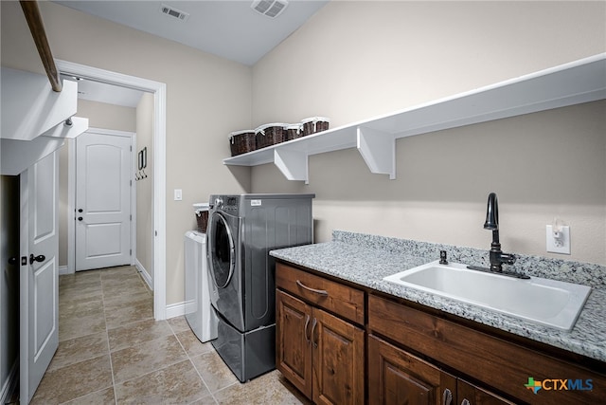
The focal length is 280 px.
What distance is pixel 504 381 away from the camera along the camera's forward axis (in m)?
0.78

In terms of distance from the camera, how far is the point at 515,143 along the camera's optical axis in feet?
4.18

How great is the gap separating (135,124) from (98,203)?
4.69 ft

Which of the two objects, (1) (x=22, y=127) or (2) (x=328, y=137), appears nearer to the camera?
(1) (x=22, y=127)

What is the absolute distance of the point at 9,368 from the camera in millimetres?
1695

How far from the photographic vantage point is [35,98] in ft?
4.09

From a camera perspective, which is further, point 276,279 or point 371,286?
point 276,279

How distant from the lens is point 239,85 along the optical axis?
10.4ft

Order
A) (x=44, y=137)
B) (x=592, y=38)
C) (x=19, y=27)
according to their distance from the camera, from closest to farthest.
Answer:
(x=592, y=38) < (x=44, y=137) < (x=19, y=27)

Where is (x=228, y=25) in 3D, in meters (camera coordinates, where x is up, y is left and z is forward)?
(1.58, 0.66, 2.49)

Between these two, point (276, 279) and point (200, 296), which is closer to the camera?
point (276, 279)

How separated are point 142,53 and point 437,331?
10.3 feet

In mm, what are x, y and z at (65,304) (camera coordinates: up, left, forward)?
(-1105, 2563, 3012)

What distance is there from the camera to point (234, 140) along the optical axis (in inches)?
110

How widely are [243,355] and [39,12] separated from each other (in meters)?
1.84

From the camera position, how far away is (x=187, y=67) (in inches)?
112

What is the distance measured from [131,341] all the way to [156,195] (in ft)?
4.14

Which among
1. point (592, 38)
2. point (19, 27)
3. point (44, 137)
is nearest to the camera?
point (592, 38)

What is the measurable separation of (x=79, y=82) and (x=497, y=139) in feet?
14.4

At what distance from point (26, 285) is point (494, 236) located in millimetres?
2397

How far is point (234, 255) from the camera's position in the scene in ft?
5.85

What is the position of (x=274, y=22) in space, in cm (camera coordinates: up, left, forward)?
(160, 26, 247)

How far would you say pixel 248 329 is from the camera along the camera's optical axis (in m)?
1.79
